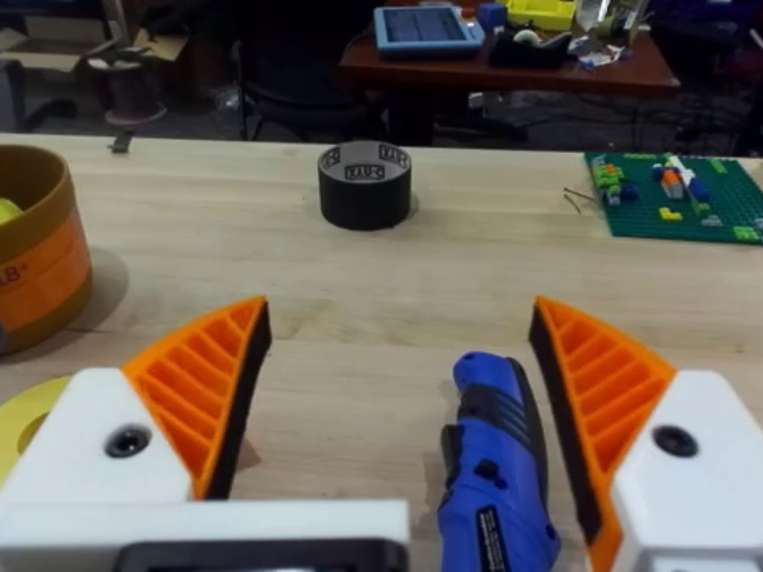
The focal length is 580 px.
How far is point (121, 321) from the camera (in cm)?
42.0
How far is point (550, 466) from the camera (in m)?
0.33
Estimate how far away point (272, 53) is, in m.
1.83
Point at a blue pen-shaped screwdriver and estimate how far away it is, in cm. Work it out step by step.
Pixel: (496, 461)
Opposite edges: (444, 461), (546, 461)
Size in the image = 546 − 444 = 102 px
Actual size ≈ 5.1 cm
Distance = focal length × actual size ÷ size in the image = 580 × 5.1 ÷ 102 = 29.0 cm
